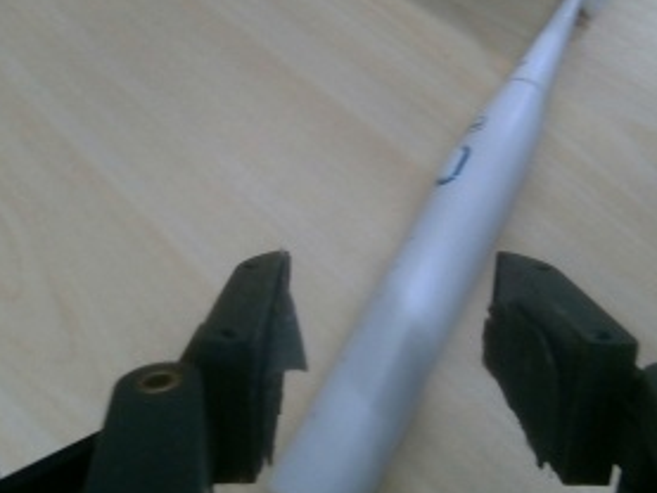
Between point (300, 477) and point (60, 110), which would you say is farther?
point (60, 110)

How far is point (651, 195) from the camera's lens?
17.2cm

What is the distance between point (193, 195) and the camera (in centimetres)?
18.5

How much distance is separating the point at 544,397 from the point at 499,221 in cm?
9.2

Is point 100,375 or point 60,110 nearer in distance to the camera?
point 100,375

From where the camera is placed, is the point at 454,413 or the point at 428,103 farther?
the point at 428,103

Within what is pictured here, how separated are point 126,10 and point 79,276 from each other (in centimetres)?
12.0

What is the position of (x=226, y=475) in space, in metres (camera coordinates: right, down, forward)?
(-0.015, 0.033, 0.074)

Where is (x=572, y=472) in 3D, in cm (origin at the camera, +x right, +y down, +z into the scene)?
(3.5, 3.3, 7.3)

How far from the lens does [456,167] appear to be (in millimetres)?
166

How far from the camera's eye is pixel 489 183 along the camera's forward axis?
0.160m

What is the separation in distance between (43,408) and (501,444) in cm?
13.8

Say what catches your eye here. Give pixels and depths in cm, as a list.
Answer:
- electric toothbrush (435,292): 14.6 cm

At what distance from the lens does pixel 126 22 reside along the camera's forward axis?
0.221 m

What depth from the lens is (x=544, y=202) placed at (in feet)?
0.571

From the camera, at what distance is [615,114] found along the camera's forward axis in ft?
0.610

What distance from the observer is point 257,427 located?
0.238 ft

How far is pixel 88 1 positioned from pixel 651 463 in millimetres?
256
